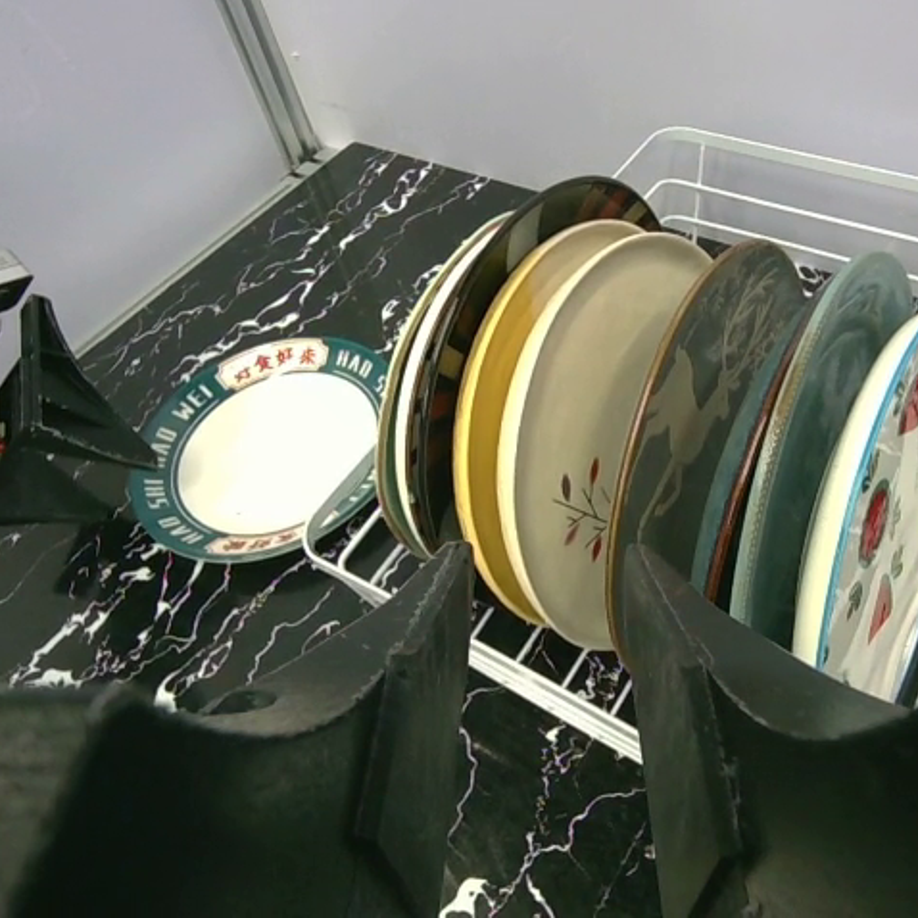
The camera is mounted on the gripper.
To hide the part of the teal plate at pixel column 865, row 304, which half of the photo should you cover, the left or right?
(1) right
(2) left

(1)

With the camera turning leftward, would whatever is at the centre of the current view leave the shot later or earlier than the teal plate at pixel column 865, row 304?
(1) later
(2) earlier

(1)

